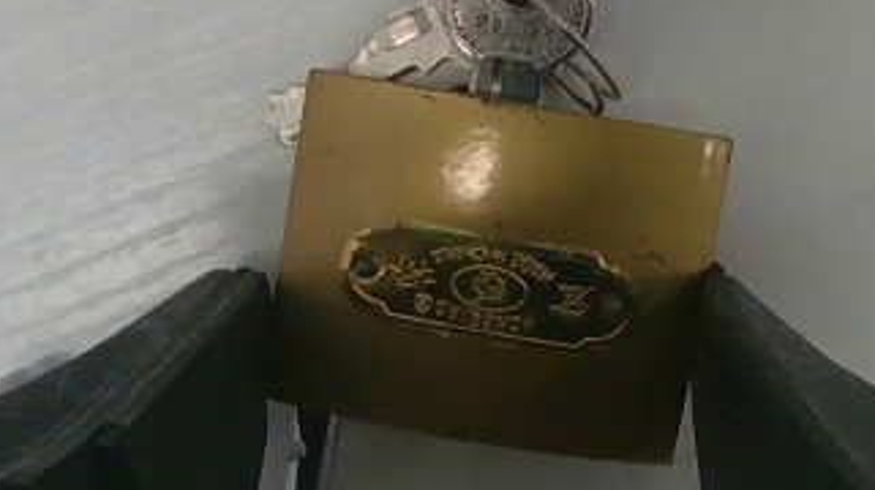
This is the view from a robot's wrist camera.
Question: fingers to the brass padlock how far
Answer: 0.5 inches.

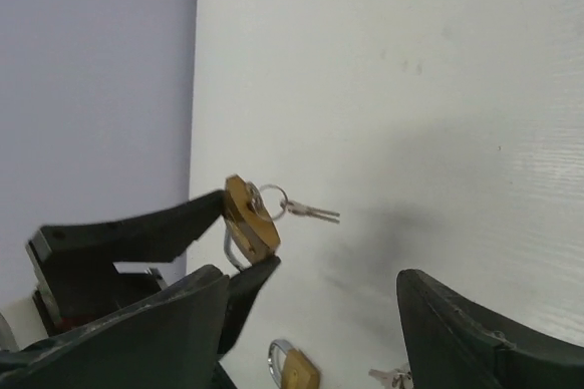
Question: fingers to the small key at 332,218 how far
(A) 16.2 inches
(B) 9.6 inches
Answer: (B)

